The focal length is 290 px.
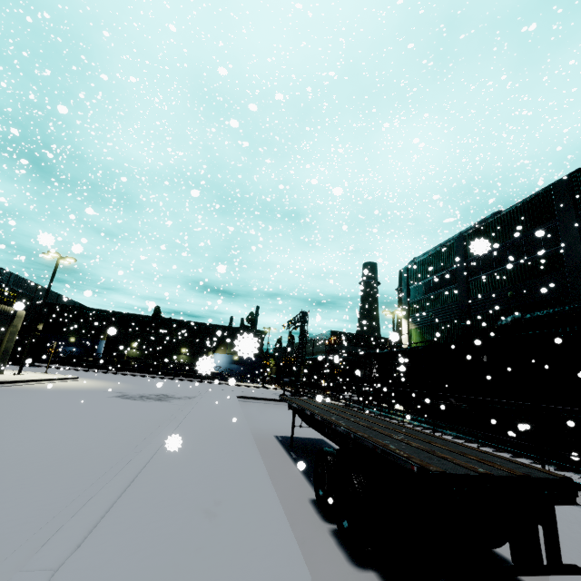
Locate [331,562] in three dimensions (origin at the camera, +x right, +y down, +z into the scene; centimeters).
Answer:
(59, 391, 418)

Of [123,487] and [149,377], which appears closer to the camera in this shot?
[123,487]

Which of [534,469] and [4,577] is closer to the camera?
[4,577]

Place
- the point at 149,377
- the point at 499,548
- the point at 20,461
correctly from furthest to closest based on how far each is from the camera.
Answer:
the point at 149,377
the point at 20,461
the point at 499,548

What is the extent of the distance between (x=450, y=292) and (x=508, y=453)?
16.1 meters

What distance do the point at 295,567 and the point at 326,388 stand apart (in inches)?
1876

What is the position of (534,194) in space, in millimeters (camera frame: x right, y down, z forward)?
(15850, -6228, 18891)

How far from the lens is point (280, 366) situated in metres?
75.0

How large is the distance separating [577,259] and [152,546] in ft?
71.6

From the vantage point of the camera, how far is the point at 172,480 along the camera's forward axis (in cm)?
527

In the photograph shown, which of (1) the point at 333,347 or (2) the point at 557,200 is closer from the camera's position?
(2) the point at 557,200

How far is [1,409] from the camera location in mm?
10953

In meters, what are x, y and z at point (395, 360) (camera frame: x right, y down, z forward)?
(8.20, 5.50, 22.72)

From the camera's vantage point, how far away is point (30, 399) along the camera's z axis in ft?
45.1

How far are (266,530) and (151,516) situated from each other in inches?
62.2

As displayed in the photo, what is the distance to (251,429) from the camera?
13227mm

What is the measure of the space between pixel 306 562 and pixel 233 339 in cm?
5808

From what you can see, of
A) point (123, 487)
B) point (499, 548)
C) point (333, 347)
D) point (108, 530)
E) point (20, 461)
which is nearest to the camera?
point (108, 530)

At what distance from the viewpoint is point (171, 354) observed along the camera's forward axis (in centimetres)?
4978

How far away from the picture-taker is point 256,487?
17.7ft

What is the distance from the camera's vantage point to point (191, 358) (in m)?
50.3

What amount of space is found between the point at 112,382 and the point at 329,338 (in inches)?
1409

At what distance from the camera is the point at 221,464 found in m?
6.47
